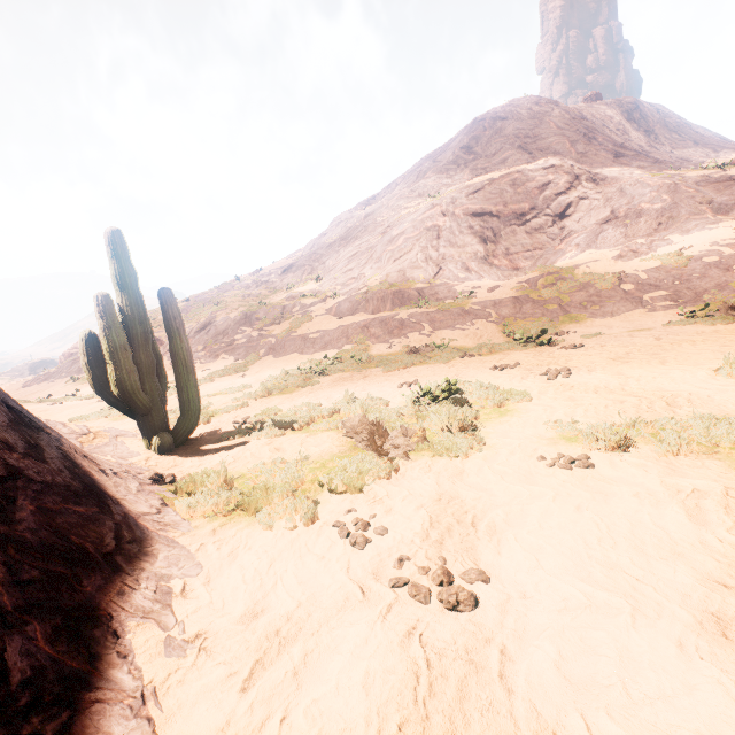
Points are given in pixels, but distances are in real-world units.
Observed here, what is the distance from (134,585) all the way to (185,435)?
4610 millimetres

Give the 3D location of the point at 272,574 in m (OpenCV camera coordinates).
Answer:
(-0.76, 1.65, 2.93)

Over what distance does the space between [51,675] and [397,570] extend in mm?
1999

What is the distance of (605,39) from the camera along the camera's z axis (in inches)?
2751

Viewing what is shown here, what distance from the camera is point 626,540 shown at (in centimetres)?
280

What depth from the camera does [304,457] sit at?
5051mm

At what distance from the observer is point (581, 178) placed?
2336cm

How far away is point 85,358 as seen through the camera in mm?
6422

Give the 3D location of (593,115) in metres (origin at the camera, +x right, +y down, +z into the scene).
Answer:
(31.26, -34.92, 50.91)

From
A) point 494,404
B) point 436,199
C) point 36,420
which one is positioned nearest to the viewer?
point 36,420

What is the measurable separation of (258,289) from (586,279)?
29.4 metres

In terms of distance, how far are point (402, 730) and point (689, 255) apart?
63.7ft

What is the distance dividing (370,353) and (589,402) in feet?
36.3

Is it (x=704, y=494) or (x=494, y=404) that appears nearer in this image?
(x=704, y=494)

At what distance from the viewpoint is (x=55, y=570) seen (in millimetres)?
2375

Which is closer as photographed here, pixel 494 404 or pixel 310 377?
pixel 494 404

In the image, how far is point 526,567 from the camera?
2.57m

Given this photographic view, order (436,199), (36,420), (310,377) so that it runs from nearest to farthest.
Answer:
1. (36,420)
2. (310,377)
3. (436,199)

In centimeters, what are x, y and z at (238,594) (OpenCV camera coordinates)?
(-98, 172, 279)

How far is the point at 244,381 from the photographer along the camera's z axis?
15.5 meters

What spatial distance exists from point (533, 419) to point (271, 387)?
867cm

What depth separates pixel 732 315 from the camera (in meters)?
11.1

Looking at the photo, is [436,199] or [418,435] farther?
[436,199]
